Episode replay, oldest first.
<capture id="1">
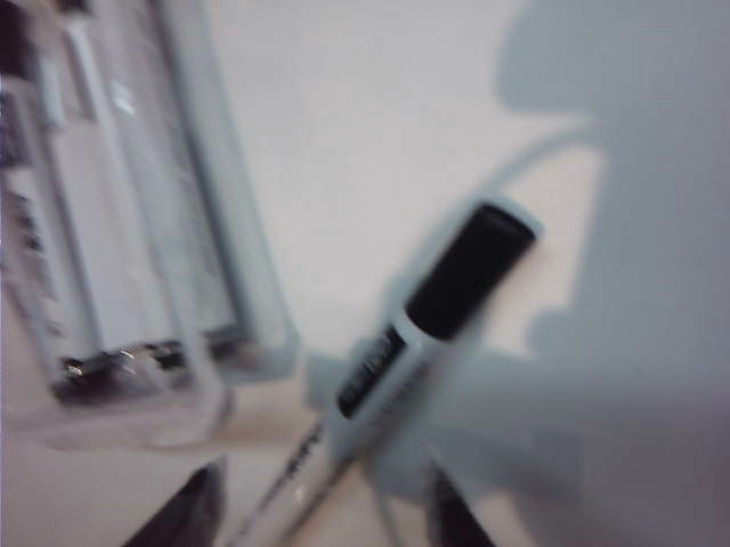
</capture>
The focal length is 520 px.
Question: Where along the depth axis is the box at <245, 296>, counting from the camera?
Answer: 6.5 inches.

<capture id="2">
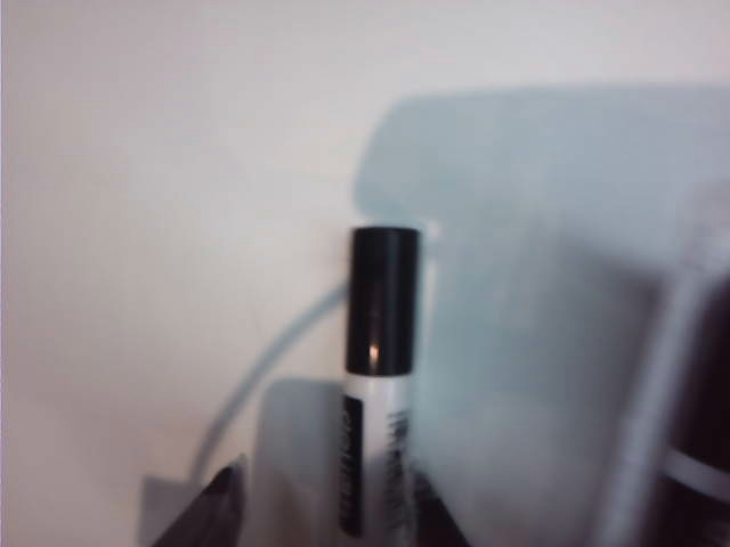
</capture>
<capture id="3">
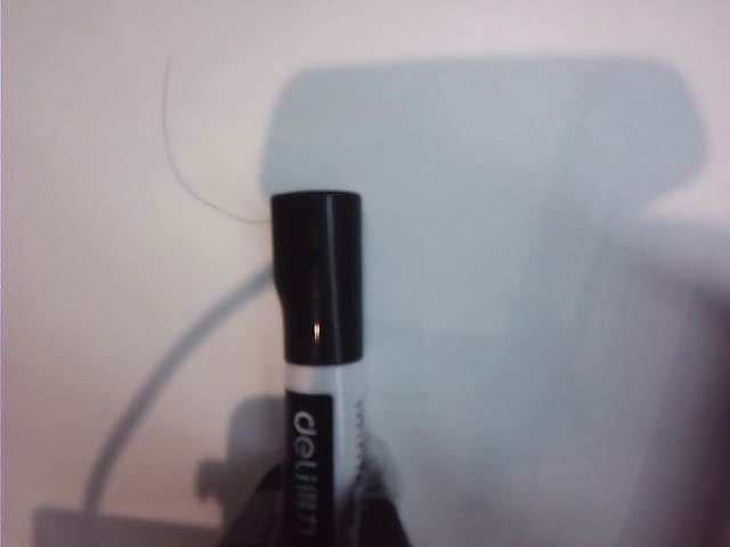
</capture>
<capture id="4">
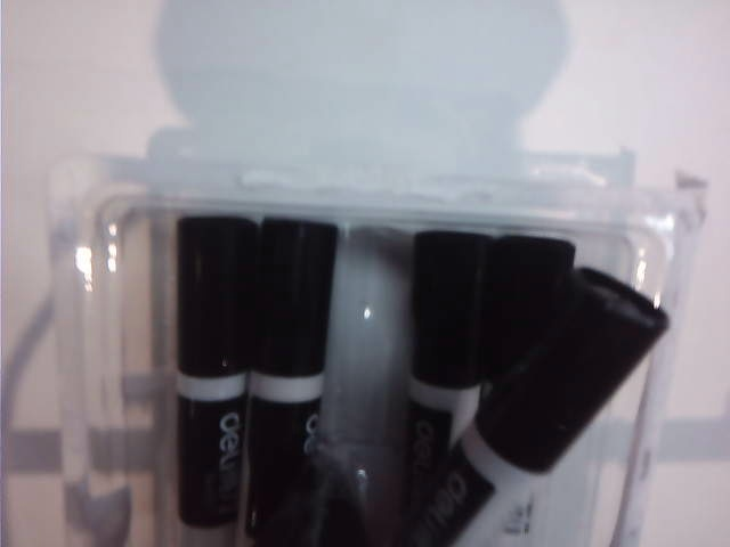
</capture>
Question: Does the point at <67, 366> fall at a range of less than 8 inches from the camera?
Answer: yep

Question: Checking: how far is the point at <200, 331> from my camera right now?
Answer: It's about 4.0 inches away.

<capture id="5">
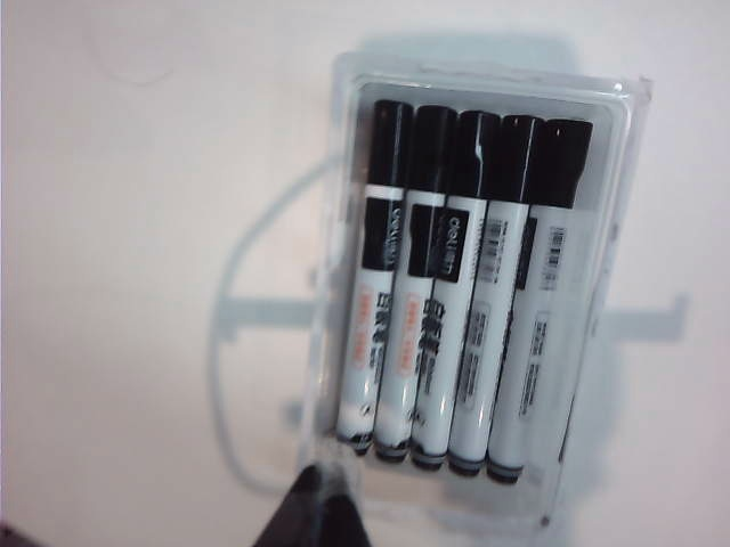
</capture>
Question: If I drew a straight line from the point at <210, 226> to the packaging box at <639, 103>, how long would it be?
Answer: I'd say 7.0 inches.

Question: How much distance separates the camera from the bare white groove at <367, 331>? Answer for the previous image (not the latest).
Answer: It's roughly 4.7 inches from the lens.

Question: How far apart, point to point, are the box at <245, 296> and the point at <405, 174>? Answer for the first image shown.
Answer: It's about 2.6 inches.

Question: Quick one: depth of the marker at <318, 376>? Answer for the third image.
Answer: Approximately 3.6 inches.

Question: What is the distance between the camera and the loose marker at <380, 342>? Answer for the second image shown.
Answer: Roughly 4.3 inches from the viewpoint.

